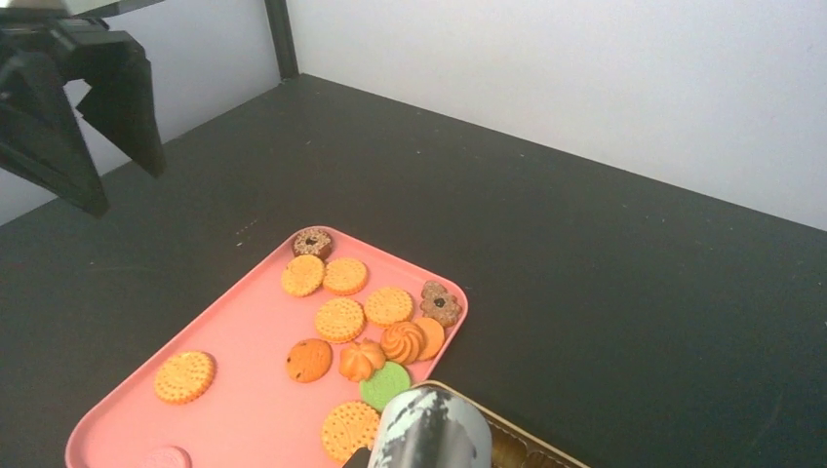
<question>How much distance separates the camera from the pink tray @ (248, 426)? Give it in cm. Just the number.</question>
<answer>34.1</answer>
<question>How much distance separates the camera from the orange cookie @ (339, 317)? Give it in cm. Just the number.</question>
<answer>40.5</answer>
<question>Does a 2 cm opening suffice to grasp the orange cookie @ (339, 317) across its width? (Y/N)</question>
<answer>N.</answer>
